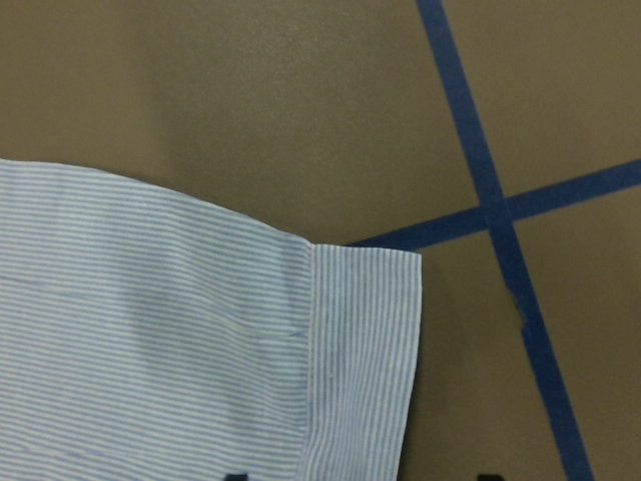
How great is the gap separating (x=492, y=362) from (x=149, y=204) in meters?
0.152

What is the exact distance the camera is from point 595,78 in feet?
0.617

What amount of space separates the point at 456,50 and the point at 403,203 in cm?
6.8

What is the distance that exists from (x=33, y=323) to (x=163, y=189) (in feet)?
0.261

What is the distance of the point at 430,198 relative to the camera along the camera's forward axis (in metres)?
0.189

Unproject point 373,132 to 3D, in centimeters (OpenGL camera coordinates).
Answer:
(2.1, 4.4, -19.2)

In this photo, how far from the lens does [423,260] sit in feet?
0.617

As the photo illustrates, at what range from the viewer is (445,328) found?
0.610 ft

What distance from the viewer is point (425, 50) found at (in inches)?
7.60

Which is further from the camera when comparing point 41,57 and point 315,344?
point 41,57

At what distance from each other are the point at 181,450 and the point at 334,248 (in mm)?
100

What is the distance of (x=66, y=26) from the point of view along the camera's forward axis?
0.203m

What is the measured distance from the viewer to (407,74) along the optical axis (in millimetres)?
193

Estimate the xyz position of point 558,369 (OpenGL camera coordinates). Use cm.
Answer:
(9.2, -5.1, -18.1)

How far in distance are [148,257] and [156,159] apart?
0.137 feet

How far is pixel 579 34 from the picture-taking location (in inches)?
7.47

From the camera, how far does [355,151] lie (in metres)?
0.192

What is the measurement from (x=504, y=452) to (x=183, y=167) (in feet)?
0.569

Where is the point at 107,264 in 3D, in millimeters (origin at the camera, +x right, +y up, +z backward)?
(-89, -10, -193)

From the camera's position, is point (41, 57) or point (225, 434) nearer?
point (225, 434)
